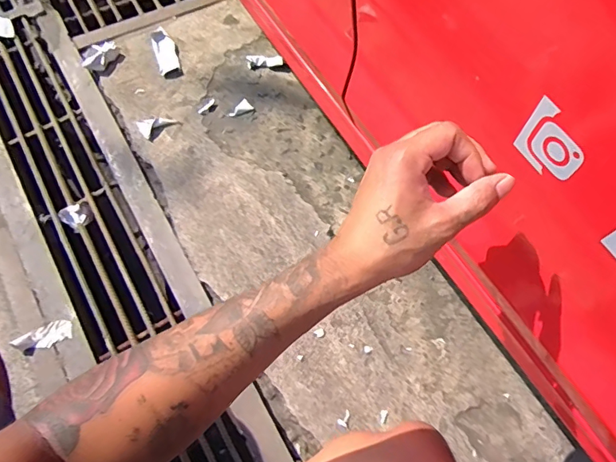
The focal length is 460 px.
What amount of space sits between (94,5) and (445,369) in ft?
3.533

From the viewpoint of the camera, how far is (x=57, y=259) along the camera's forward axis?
32.43 inches

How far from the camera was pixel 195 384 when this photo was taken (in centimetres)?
29.9

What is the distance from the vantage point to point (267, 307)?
30.2 cm

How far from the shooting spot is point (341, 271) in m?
0.295

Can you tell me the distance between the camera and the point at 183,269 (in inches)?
31.36

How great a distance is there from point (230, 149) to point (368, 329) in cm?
42.2

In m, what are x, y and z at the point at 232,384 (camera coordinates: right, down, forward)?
(-0.051, 0.105, 0.315)

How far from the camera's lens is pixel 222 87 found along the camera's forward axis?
3.141 ft

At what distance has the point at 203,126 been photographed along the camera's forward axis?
90.2 centimetres

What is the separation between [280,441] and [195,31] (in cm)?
85.0

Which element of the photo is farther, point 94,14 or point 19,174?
point 94,14

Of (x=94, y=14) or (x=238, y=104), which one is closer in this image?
(x=238, y=104)

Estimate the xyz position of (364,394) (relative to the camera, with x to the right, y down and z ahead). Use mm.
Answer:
(88, 252, 700)

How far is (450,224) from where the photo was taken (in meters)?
0.277

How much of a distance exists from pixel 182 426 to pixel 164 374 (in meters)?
0.039

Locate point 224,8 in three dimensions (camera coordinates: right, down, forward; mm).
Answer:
(-189, -509, 1053)

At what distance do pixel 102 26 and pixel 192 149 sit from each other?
400 millimetres

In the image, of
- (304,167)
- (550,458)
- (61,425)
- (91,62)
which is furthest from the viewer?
(91,62)

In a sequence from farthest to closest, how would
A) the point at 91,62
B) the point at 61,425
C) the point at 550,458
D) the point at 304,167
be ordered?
the point at 91,62
the point at 304,167
the point at 550,458
the point at 61,425

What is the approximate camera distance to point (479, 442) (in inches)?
26.56

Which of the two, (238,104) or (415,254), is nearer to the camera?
(415,254)

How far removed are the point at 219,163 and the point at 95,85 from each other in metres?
0.333
